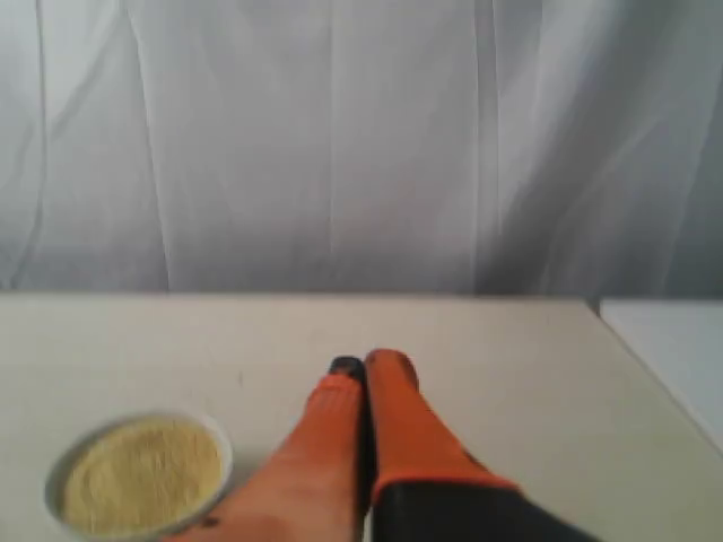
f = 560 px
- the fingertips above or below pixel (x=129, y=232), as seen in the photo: below
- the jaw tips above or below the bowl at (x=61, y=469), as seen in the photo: above
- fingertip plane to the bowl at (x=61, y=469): 22 cm
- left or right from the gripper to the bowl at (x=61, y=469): left
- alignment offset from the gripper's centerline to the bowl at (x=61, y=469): left by 21 cm, down by 21 cm
